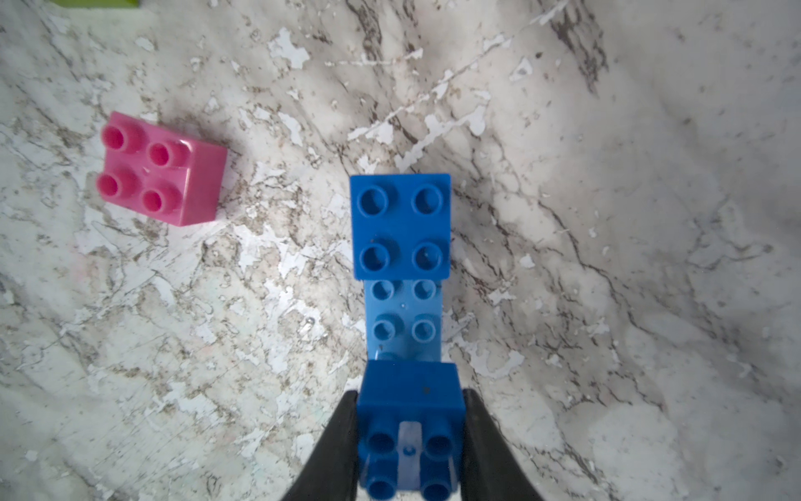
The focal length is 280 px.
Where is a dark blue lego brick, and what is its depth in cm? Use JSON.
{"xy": [399, 204], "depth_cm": 8.5}
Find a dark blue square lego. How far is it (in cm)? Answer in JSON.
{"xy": [410, 404], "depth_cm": 7.4}
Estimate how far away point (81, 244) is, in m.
0.13
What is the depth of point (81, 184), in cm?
12.4
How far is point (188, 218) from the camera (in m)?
0.11
